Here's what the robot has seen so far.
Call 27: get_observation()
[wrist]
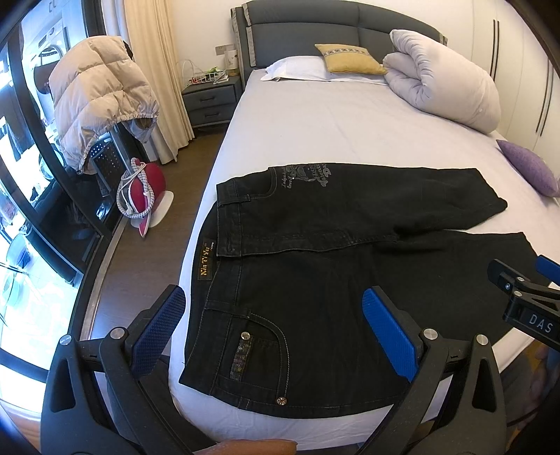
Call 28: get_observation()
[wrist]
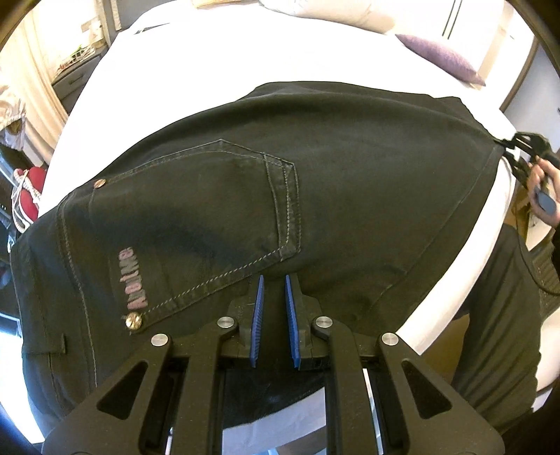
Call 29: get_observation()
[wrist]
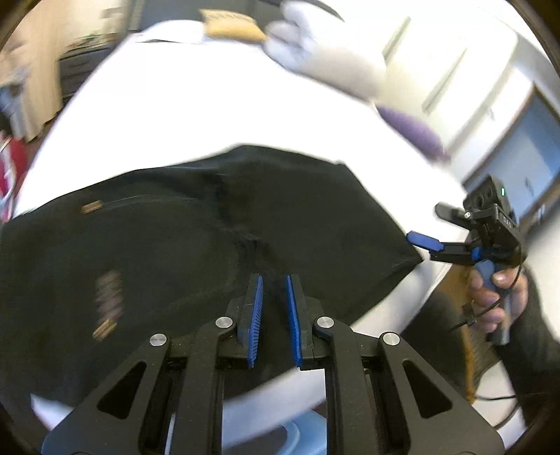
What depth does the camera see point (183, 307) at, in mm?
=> Relative to the camera, point (183, 307) sits at a depth of 160 millimeters.
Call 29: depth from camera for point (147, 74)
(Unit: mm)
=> The distance from the camera to point (147, 74) is 415 millimeters.
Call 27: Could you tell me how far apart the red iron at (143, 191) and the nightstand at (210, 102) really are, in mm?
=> A string stretched from the red iron at (143, 191) to the nightstand at (210, 102) would measure 1152 millimeters.
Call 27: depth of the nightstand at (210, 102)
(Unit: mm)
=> The z-distance from the camera to the nightstand at (210, 102) is 1788 millimeters.
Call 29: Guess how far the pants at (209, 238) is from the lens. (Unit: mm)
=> The camera sees the pants at (209, 238) at a depth of 207 millimeters.
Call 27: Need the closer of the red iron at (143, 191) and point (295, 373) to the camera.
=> Looking at the red iron at (143, 191) and point (295, 373), what sits nearer the lens is point (295, 373).
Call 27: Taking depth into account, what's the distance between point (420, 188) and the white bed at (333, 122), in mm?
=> The real-world distance between point (420, 188) and the white bed at (333, 122) is approximately 403 millimeters.
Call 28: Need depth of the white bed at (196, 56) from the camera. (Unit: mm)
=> The z-distance from the camera to the white bed at (196, 56) is 331 millimeters.
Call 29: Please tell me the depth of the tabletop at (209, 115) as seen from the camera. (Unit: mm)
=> The distance from the camera to the tabletop at (209, 115) comes out to 360 millimeters.
